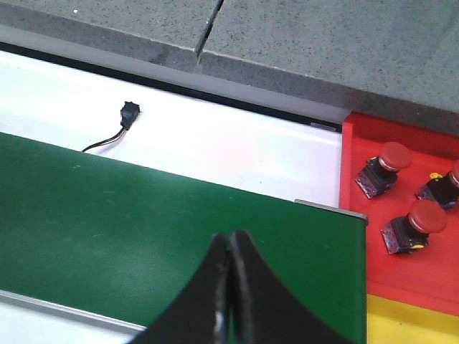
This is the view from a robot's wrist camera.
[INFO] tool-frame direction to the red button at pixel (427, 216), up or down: down
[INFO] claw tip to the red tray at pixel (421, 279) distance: 0.373 m
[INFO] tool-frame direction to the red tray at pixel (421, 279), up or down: down
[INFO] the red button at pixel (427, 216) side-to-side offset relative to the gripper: right: 0.205 m
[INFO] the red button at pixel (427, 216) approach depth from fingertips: 0.221 m
